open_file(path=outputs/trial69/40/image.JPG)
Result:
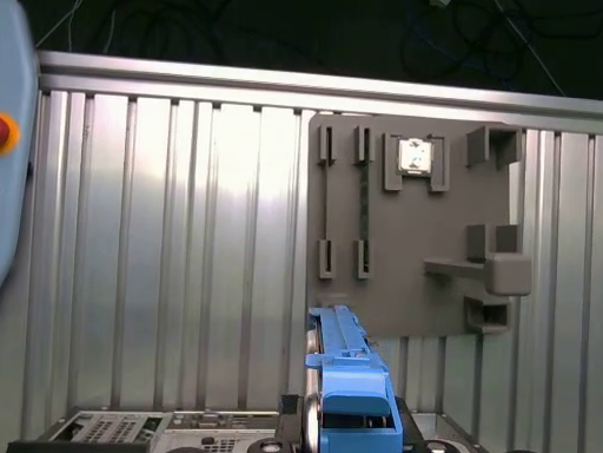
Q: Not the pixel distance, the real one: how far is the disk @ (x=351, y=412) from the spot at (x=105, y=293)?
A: 37.9 cm
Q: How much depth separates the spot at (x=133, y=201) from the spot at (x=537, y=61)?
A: 85.4 cm
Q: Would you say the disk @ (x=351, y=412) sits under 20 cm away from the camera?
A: yes
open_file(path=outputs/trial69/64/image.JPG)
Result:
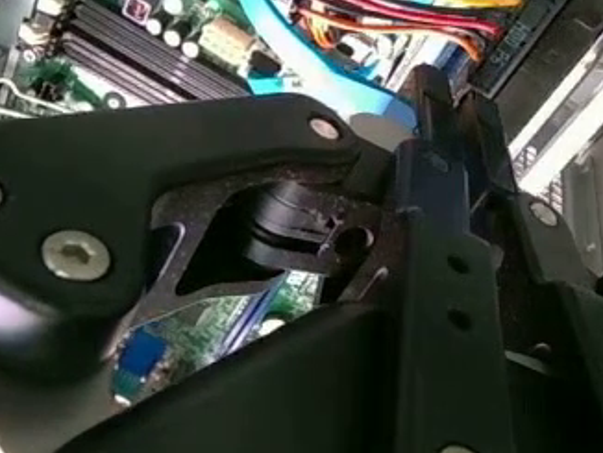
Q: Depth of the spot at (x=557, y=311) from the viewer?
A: 9.5 cm
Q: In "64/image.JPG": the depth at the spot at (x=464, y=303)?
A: 8.6 cm
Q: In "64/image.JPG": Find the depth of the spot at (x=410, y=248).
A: 9.2 cm
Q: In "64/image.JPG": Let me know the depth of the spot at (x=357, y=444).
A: 7.4 cm
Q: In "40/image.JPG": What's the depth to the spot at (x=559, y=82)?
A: 130.2 cm
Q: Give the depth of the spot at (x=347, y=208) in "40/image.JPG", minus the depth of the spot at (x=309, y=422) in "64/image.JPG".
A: 37.8 cm
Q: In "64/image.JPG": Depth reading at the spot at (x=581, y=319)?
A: 9.2 cm
